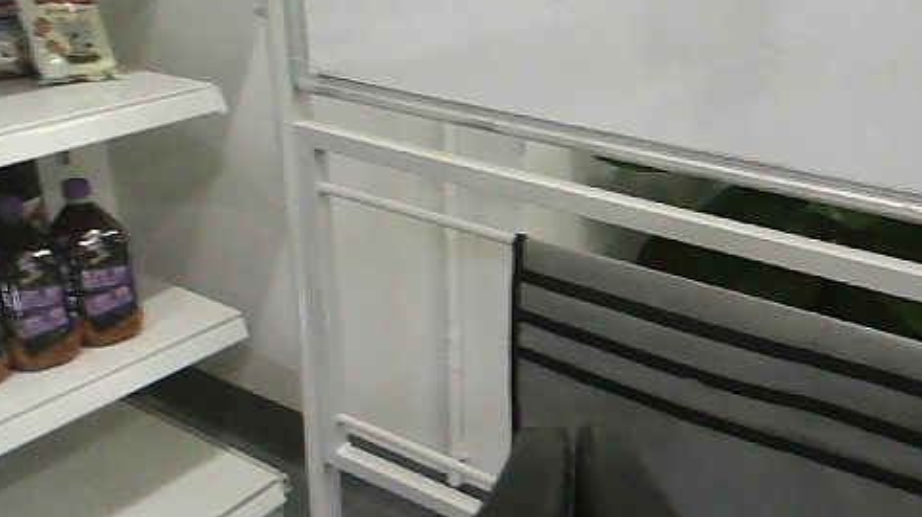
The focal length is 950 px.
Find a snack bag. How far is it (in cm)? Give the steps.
Position in the image: (69, 48)
Edges: (25, 27), (96, 6)
Apparent span = sqrt((96 - 25)^2 + (27 - 6)^2) = 74 px
Real span: about 8.4 cm
Depth = focal length * real span / apparent span = 950 * 8.4 / 74 = 107.8 cm
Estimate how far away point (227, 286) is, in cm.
159.9
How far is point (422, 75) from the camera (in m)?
0.80
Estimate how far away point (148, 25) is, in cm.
146.1
